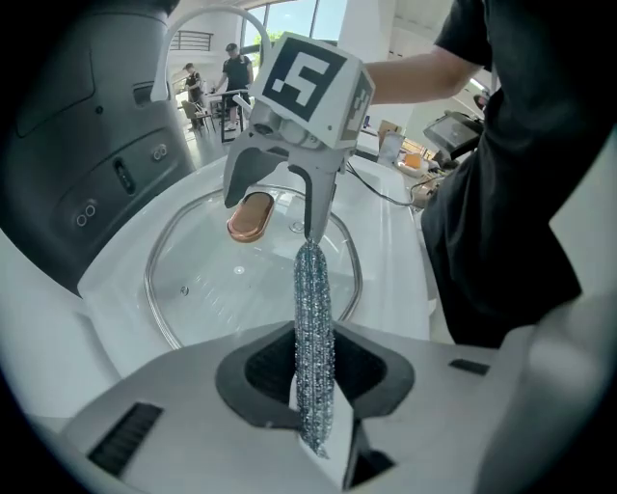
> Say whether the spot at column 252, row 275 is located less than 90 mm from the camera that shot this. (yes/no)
No.
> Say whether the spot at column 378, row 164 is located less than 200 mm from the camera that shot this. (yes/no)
No.
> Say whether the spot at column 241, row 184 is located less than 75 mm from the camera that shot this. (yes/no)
No.
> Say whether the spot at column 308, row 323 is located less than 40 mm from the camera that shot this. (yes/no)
No.
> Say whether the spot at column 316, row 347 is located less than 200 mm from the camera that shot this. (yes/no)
Yes.
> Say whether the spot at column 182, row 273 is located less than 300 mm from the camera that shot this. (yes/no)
Yes.
